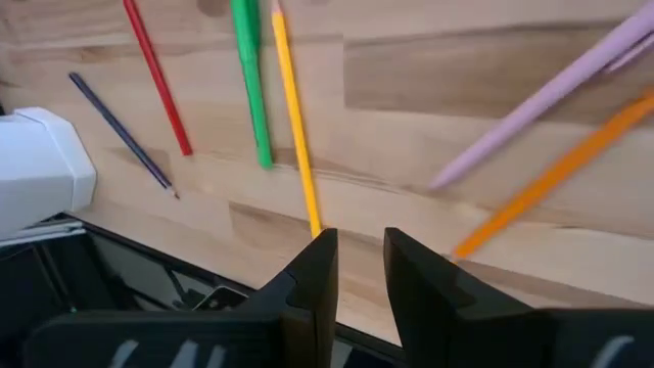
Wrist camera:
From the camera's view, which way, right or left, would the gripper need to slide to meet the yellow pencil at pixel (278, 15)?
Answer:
left
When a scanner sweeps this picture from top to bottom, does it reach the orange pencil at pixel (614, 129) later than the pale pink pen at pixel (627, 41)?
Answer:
yes
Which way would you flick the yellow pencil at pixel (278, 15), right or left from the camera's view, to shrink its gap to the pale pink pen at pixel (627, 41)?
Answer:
right
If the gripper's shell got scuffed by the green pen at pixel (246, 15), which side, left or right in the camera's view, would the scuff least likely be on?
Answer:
right
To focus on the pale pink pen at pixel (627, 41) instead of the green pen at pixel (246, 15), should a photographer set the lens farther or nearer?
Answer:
nearer
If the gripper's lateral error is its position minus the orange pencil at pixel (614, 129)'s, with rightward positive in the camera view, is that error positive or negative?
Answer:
negative
